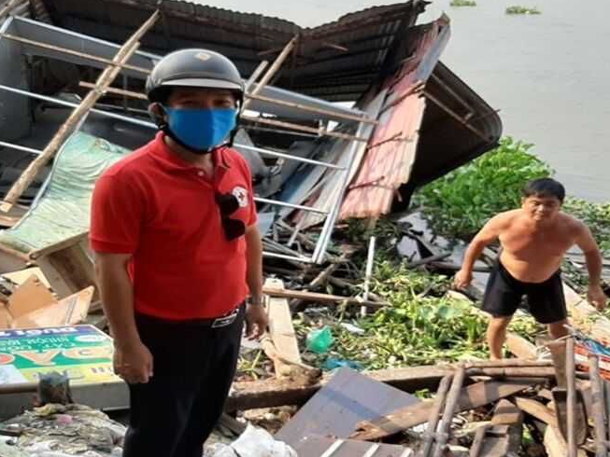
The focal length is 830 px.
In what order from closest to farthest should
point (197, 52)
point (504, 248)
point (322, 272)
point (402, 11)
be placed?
point (197, 52) → point (504, 248) → point (322, 272) → point (402, 11)

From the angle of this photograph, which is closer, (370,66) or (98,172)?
(98,172)

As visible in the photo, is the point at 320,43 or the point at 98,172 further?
the point at 320,43

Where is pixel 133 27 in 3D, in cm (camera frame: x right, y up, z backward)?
(-230, 270, -1095)

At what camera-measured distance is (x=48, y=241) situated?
6.56 meters

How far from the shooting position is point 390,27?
10334 millimetres

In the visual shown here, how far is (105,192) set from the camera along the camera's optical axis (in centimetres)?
250

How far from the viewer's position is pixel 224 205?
8.99ft

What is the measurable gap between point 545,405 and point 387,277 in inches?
133

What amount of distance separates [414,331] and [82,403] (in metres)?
3.49

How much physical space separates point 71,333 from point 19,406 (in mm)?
666

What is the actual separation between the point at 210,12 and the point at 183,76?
7.91 metres

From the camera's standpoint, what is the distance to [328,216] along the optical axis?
26.4ft

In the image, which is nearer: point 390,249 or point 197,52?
point 197,52

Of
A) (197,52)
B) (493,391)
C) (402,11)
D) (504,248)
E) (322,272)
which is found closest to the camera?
(197,52)

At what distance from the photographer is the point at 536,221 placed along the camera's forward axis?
528cm

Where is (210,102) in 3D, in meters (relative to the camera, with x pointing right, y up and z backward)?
(-0.30, 0.41, -2.64)

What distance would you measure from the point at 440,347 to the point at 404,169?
185 cm

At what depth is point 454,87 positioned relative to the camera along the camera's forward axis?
9.91 m

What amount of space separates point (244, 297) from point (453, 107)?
25.0ft

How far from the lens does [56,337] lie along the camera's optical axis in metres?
4.23

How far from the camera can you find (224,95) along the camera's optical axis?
8.76 ft

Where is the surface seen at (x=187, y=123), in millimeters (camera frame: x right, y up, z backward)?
(-379, 338, -2634)
